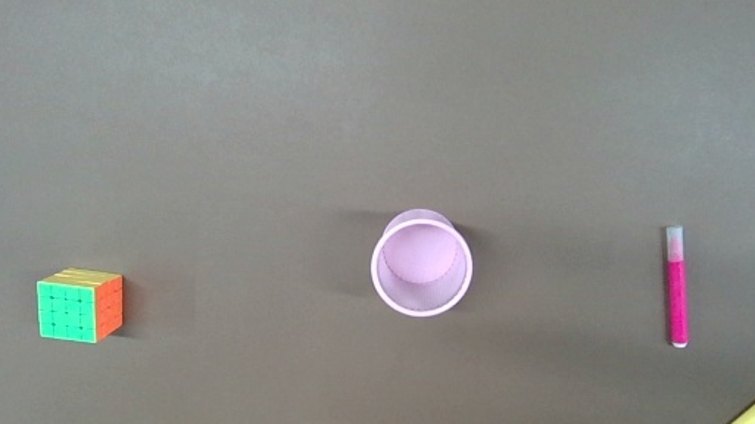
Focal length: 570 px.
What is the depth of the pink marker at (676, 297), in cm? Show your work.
Actual size ≈ 12.9 cm
Edge pixels: (674, 227), (679, 346)
Size in pixels = √((679 − 674)² + (346 − 227)²) = 119 px
Distance = focal length × actual size ÷ size in pixels = 570 × 12.9 ÷ 119 = 61.8 cm
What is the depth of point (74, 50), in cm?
56.6
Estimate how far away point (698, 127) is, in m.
0.559
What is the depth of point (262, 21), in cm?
55.2
